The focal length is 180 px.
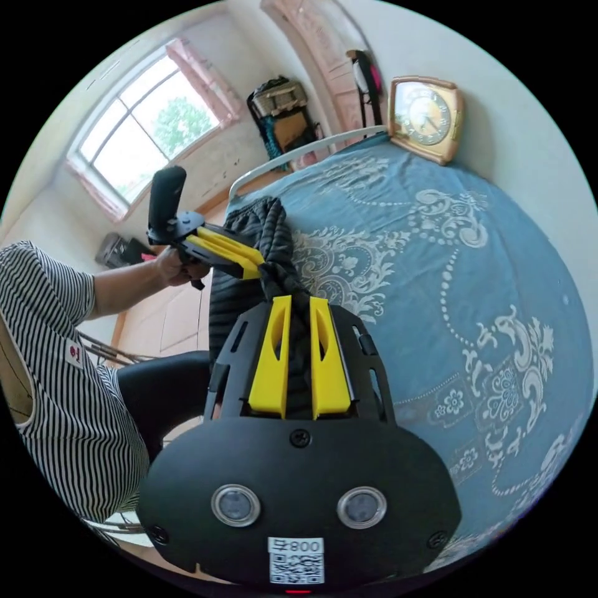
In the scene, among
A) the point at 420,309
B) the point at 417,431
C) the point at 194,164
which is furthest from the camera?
the point at 194,164

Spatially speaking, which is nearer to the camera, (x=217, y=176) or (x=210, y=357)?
(x=210, y=357)

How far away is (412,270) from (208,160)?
3.385 meters

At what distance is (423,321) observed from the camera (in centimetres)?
28.4

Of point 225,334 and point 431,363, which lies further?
point 225,334

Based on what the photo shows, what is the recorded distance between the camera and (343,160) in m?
0.654

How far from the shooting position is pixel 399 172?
1.614 feet

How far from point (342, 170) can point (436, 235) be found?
51.3 cm

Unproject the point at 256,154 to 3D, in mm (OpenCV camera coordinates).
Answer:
(-758, -2460, 2221)

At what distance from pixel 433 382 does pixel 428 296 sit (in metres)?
0.166

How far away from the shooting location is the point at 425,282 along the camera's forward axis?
1.021ft

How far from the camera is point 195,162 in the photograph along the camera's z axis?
79.56 inches

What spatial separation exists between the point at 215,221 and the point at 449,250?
9.508 feet

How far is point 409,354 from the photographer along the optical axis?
0.271m

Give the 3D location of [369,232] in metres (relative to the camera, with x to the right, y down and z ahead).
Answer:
(0.176, -0.188, 0.419)

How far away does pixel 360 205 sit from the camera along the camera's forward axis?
476mm

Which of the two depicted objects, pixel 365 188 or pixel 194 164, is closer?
pixel 365 188

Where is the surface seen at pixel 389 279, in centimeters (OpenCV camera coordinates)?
(18.6, -5.2, 34.5)

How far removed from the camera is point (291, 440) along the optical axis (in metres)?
0.045

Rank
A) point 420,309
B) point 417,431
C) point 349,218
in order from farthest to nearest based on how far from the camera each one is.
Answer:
point 349,218 → point 420,309 → point 417,431

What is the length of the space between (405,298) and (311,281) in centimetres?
21.3

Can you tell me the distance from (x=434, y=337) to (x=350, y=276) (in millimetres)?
218

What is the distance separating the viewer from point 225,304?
16.22 inches
